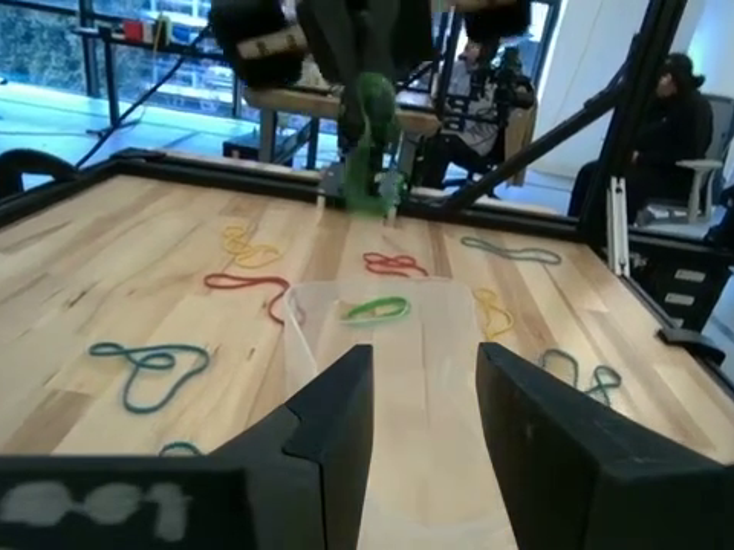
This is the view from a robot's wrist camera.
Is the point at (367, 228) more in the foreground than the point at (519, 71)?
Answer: Yes
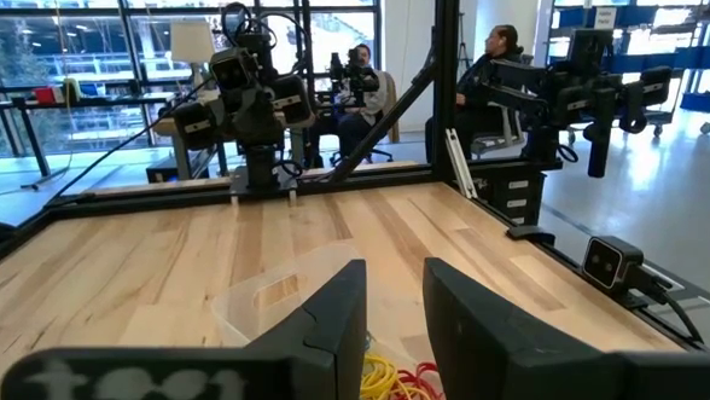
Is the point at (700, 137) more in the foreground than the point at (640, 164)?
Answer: No
